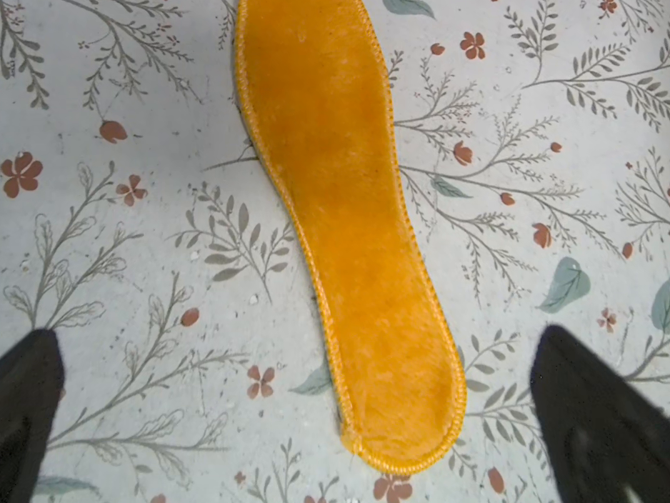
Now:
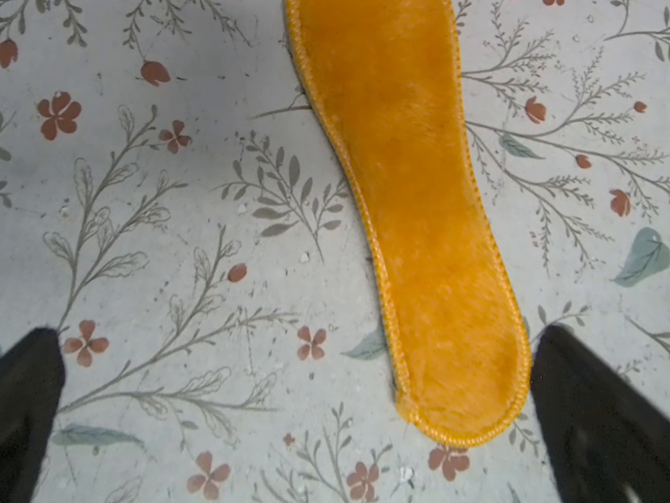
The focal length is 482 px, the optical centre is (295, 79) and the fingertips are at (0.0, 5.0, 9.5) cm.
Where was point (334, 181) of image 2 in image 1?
[280, 226]
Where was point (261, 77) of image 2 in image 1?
[212, 132]
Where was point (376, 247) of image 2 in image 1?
[319, 286]
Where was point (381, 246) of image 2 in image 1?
[324, 285]
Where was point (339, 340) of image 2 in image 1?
[287, 377]
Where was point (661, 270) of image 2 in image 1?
[581, 296]
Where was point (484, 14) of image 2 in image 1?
[414, 69]
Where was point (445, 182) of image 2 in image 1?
[381, 222]
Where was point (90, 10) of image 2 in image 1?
[52, 75]
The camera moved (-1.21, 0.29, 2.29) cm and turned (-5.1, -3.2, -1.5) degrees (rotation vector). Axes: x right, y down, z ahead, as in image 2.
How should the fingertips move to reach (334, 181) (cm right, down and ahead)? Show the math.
Match in image 1: (280, 226)
Lens distortion: small
Without the rotation = (280, 226) rotated by (5.1, 3.2, 1.5) degrees = (304, 180)
Shift in x = 304 - 334 = -30 px
Pixels from centre = 304 - 295 = 9 px
Depth = (focal length * move right - pixels from centre * move ahead) / shift = (482 * (-1.21) - 9 * 2.29) / (-30) = (-583.22 - 20.61) / (-30) = -603.83 / (-30) = 20.1 cm
Right of the camera: about 1.6 cm
Down from the camera: about 4.0 cm
From the fingertips = (right, down, depth) - fingertips = (1.6, 4.0, 20.1) - (0.0, 5.0, 9.5) = (1.6, -1.0, 10.6) cm
Would closing now pinch that exact spot? no
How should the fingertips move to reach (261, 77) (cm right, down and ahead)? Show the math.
Match in image 1: (212, 132)
Lens distortion: small
Without the rotation = (212, 132) rotated by (5.1, 3.2, 1.5) degrees = (239, 87)
Shift in x = 239 - 261 = -22 px
Pixels from centre = 239 - 295 = -56 px
Depth = (focal length * move right - pixels from centre * move ahead) / shift = (482 * (-1.21) - (-56) * 2.29) / (-22) = (-583.22 - (-128.24)) / (-22) = -454.98 / (-22) = 20.7 cm
Right of the camera = (x - centre x) * depth / focal length = (261 - 295) * 20.7 / 482 = -1.5 cm
Down from the camera = (y - centre y) * depth / focal length = (77 - 79) * 20.7 / 482 = -0.1 cm
From the fingertips = (right, down, depth) - fingertips = (-1.5, -0.1, 20.7) - (0.0, 5.0, 9.5) = (-1.5, -5.1, 11.2) cm
Would closing now pinch that exact spot? no
